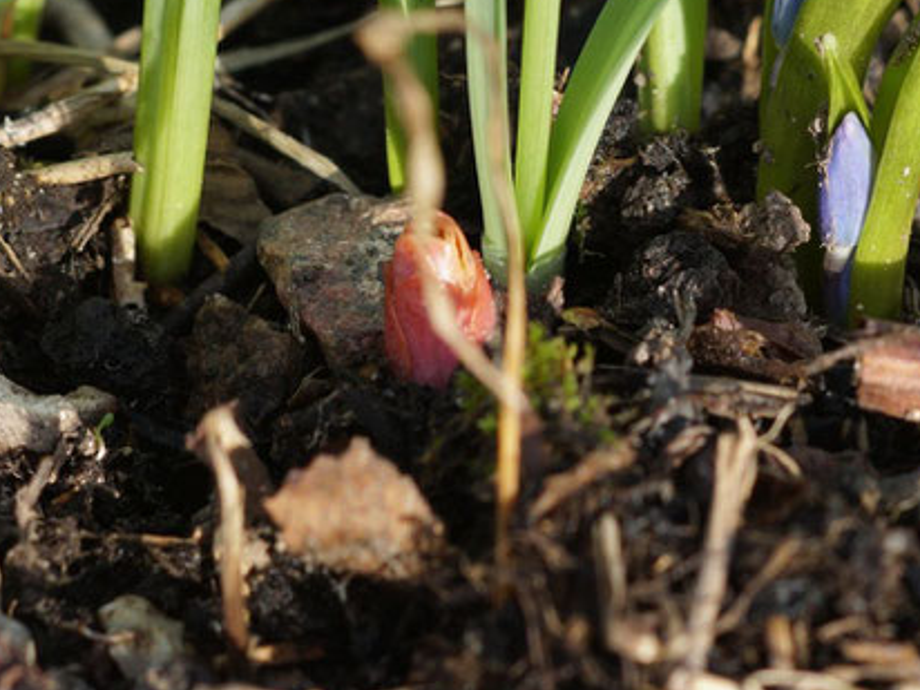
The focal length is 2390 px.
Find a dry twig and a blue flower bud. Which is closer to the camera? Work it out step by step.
Dry twig: at (423, 219), depth ≈ 16.4 cm
Blue flower bud: at (842, 206), depth ≈ 21.3 cm
Comparison: 16.4 < 21.3
Closer: dry twig
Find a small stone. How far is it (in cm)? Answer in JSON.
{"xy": [1, 420], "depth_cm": 20.4}
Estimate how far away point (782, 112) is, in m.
0.220
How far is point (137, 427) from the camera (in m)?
0.208
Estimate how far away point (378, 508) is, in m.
0.185
